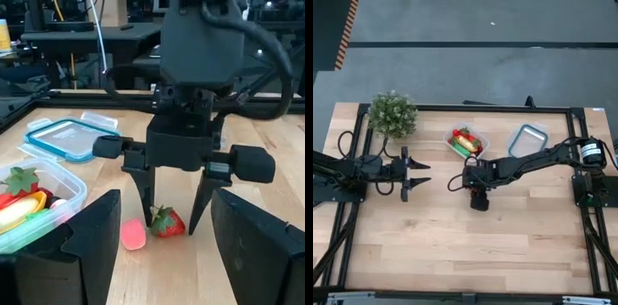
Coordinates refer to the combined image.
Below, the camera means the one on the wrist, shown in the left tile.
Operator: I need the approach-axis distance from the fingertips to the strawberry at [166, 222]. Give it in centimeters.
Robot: 15.8 centimeters
